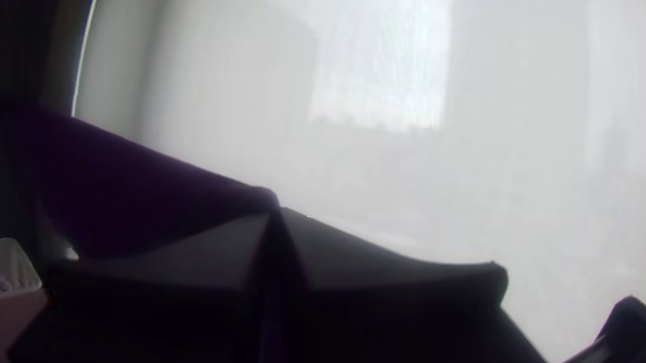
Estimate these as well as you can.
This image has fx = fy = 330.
Estimate the distance between the camera and the point at [248, 175]. -> 668 mm
Estimate the distance between the camera and the point at [284, 5]. -> 595 mm
Estimate the distance between the camera and the point at [284, 155]. -> 630 mm
